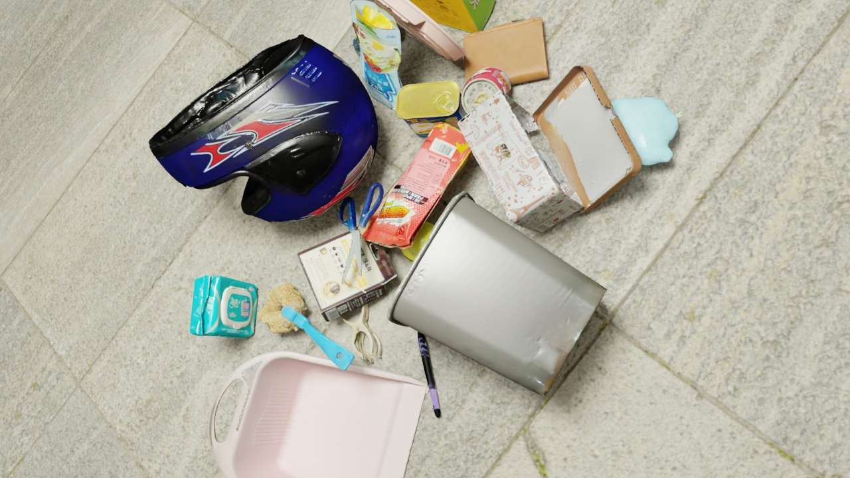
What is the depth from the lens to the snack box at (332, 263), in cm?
94.5
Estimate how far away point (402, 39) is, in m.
1.043
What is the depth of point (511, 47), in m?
0.958
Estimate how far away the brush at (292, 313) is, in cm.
92.1
